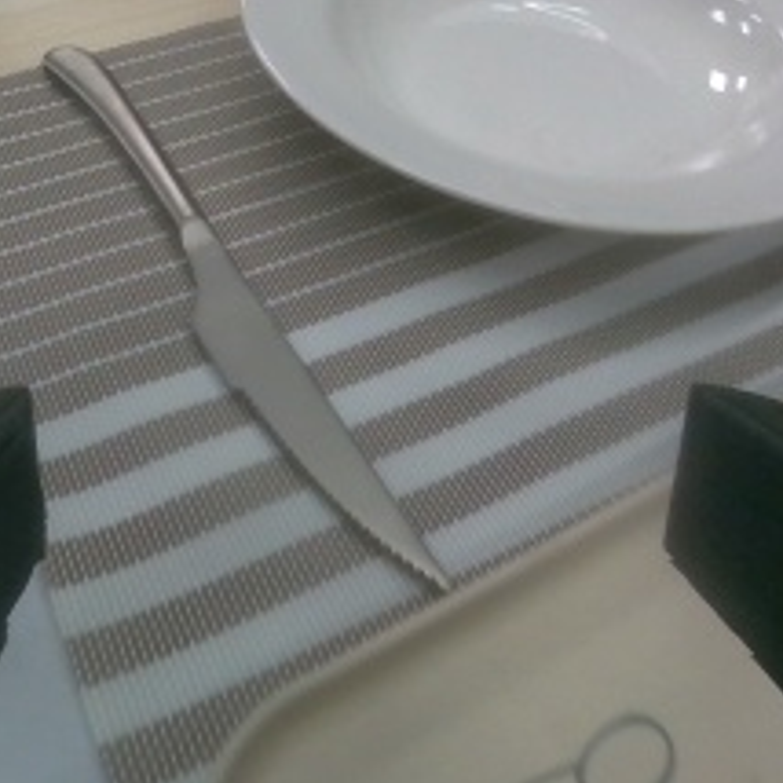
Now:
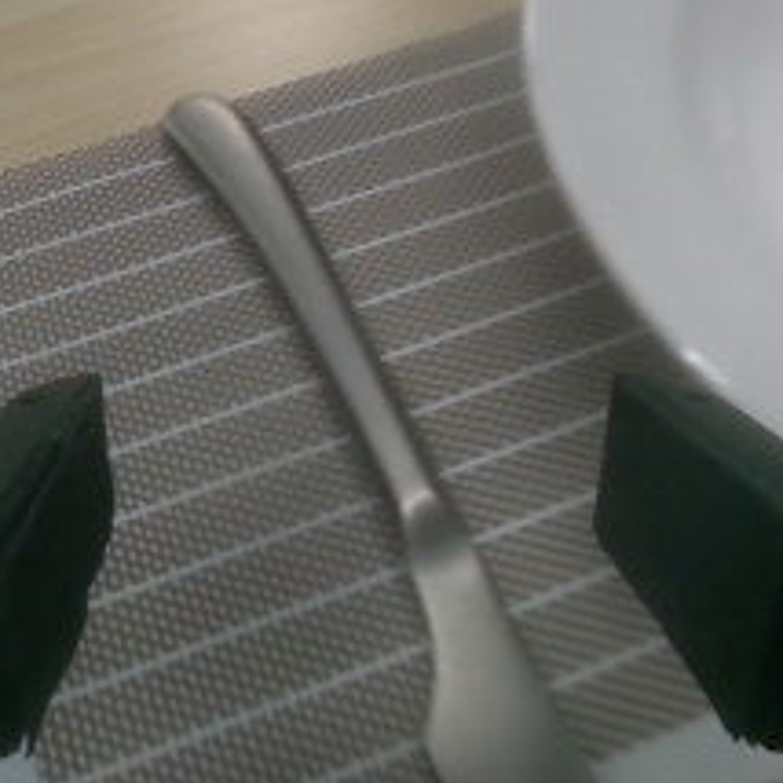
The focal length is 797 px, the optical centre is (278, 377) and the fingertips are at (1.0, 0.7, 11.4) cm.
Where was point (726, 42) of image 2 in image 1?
[361, 14]
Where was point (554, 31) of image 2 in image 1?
out of view
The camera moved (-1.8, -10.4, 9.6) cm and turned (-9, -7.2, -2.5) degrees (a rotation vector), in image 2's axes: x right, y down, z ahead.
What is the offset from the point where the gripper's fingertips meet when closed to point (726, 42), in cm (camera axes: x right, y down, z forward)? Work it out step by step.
In image 1: (361, 14)
Lens distortion: small
Without the rotation = (361, 14) rotated by (9, 7.2, 2.5) degrees = (498, -155)
Disparity in x = 498 - 726 = -228 px
Pixels from centre = 498 - 278 = 220 px
Depth = (focal length * move right - pixels from centre * move ahead) / disparity = (797 * (-1.8) - 220 * 9.6) / (-228) = (-1434.6 - 2112) / (-228) = -3546.6 / (-228) = 15.6 cm
Right of the camera = (x - centre x) * depth / focal length = (726 - 278) * 15.6 / 797 = 8.8 cm
Down from the camera = (y - centre y) * depth / focal length = (42 - 377) * 15.6 / 797 = -6.6 cm
Offset = (right, down, depth) - fingertips = (8.8, -6.6, 15.6) - (1.0, 0.7, 11.4) = (7.8, -7.3, 4.2) cm
Between the fingers? no
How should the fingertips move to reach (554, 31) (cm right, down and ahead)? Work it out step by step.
In image 1: out of view, so can't triangulate
Depth ~ 14.1 cm
Right of the camera = (x - centre x) * depth / focal length = (554 - 278) * 14.1 / 797 = 4.9 cm
Down from the camera = (y - centre y) * depth / focal length = (31 - 377) * 14.1 / 797 = -6.1 cm
Offset = (right, down, depth) - fingertips = (4.9, -6.1, 14.1) - (1.0, 0.7, 11.4) = (3.9, -6.8, 2.7) cm
Between the fingers? no
